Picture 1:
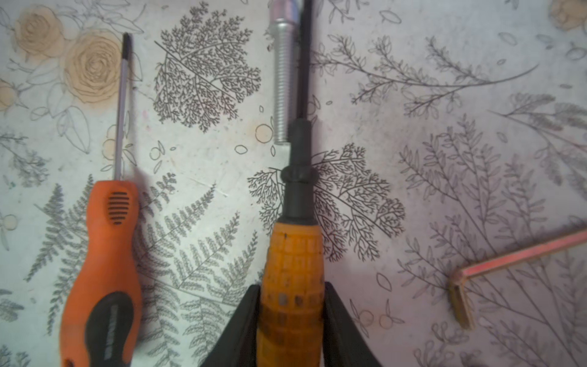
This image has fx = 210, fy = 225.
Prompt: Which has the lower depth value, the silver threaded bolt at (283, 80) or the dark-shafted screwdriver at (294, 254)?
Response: dark-shafted screwdriver

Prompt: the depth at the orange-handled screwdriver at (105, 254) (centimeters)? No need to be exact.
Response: 9

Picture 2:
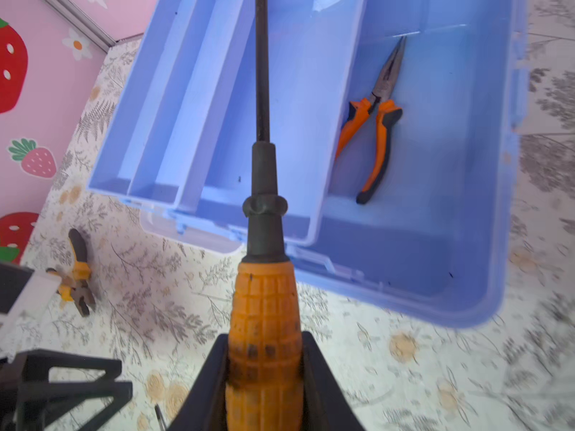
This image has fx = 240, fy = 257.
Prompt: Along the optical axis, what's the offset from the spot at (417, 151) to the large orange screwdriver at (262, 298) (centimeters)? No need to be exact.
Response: -17

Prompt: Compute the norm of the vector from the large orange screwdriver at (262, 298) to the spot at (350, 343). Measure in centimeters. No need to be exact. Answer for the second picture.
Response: 18

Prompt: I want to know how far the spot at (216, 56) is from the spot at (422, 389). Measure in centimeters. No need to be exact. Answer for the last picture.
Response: 30

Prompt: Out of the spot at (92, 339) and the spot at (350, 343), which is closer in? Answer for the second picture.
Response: spot at (350, 343)

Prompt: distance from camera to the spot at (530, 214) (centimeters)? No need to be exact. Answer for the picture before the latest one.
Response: 9

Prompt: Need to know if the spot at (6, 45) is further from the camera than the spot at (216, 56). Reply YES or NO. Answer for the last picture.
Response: YES

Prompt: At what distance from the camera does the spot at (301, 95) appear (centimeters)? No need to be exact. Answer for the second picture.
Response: 21

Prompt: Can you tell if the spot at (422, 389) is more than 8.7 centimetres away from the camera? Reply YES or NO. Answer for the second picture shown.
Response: YES

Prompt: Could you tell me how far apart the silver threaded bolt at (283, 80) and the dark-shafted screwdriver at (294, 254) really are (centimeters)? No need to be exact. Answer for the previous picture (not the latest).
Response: 8

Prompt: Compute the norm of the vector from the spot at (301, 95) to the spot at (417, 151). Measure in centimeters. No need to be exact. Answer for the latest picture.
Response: 12

